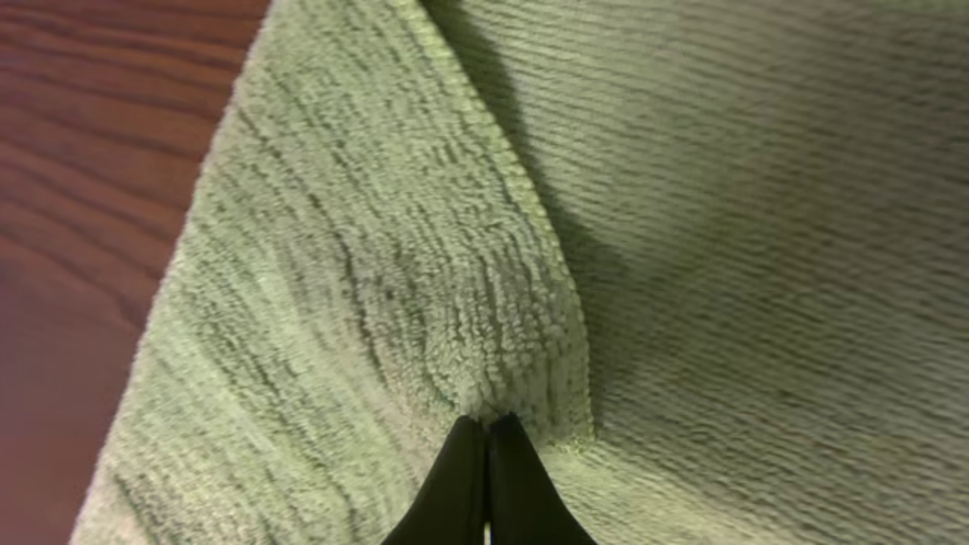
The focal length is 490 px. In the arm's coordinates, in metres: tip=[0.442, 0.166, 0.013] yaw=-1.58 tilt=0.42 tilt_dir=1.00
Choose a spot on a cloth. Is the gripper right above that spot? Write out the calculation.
Cloth: at (586, 214)
Spot straight below the gripper: (503, 415)
Offset right in the picture ≈ 0.016 m
Offset up in the picture ≈ 0.044 m
Picture right, in the arm's axes = (cos(yaw), sin(yaw)) = (cos(-1.58), sin(-1.58)) = (-0.009, -1.000)
Picture up, in the arm's axes = (-sin(yaw), cos(yaw)) = (1.000, -0.009)
Move = offset right × picture right + offset up × picture up = 0.016 × (-0.009, -1.000) + 0.044 × (1.000, -0.009) = (0.044, -0.016) m
New position = tip + move = (0.442, 0.166) + (0.044, -0.016) = (0.486, 0.150) m
Length of the move = √(0.044² + (-0.016)²) = 0.047 m
Lined up (within 0.02 m)? 0.047 ≥ 0.02, so no
